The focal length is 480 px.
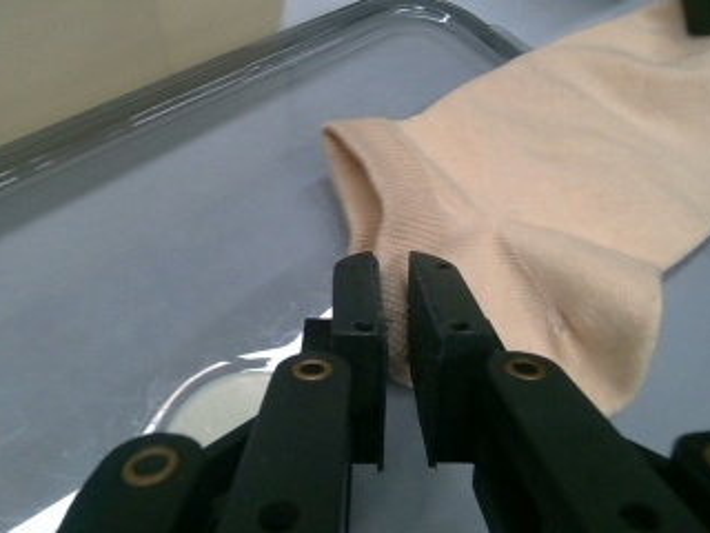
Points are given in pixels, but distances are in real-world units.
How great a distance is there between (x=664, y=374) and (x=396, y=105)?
0.11 meters

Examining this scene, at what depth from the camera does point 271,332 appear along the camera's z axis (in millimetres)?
114

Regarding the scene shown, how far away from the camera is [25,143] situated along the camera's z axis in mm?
125

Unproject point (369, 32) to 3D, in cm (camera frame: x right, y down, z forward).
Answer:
(0.5, -8.3, 17.1)

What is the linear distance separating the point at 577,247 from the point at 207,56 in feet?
0.39

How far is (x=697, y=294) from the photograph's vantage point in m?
0.14

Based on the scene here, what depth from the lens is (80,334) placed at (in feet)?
0.35

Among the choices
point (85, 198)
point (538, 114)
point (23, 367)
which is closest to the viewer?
point (23, 367)

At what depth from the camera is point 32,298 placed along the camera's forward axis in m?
0.11

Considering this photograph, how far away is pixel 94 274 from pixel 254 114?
2.61 inches

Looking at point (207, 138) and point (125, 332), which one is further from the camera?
point (207, 138)

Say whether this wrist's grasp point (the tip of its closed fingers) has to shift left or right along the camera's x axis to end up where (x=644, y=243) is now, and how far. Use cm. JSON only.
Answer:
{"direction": "right", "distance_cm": 6.8}

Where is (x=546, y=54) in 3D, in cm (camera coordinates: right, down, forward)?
(6.5, -7.2, 16.4)

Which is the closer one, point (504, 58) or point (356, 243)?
point (356, 243)

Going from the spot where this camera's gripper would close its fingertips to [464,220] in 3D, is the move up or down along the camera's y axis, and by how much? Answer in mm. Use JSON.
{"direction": "up", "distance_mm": 18}

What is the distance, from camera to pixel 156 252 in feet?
0.39

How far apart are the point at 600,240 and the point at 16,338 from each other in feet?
0.46

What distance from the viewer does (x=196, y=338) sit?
0.11 metres

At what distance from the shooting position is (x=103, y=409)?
10.1cm

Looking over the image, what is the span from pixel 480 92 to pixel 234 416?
0.398 ft

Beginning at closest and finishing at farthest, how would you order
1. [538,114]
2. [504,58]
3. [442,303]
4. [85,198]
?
[442,303]
[85,198]
[538,114]
[504,58]

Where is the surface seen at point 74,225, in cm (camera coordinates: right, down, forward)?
(-7.2, -1.1, 12.1)

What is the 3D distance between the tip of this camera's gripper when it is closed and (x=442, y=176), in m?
0.04

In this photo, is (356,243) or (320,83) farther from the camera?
(320,83)

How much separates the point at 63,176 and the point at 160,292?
0.149 feet

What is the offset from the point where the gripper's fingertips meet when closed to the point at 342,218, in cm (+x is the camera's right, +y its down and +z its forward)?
(-1.0, -2.1, 1.9)

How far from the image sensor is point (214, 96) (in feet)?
0.48
